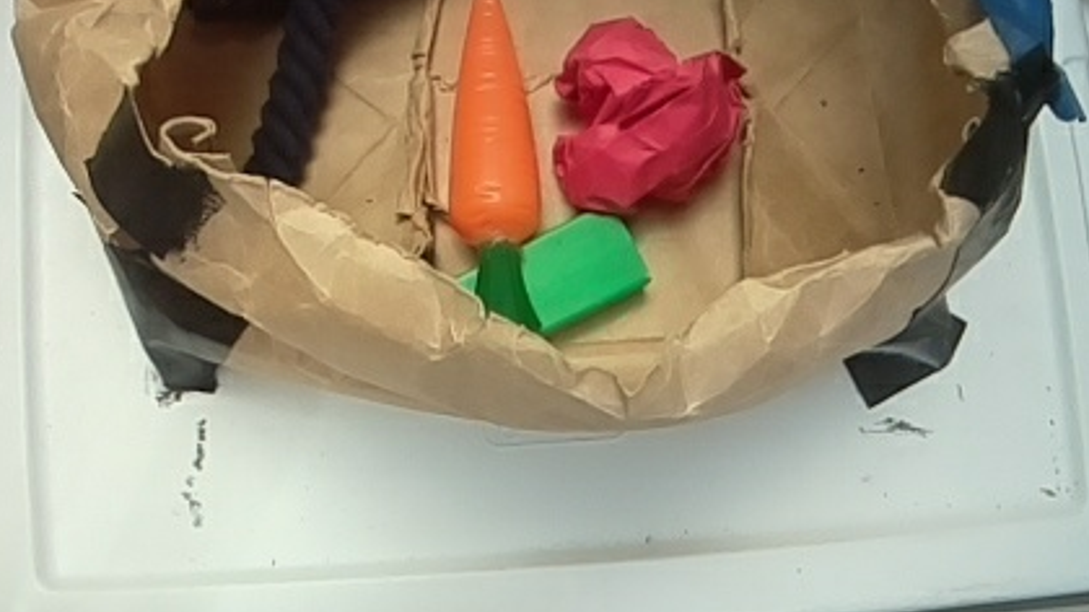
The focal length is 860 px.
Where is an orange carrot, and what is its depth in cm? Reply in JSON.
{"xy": [491, 182], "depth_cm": 25.3}
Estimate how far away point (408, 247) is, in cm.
26.8
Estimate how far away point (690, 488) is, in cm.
27.4
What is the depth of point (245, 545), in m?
0.28
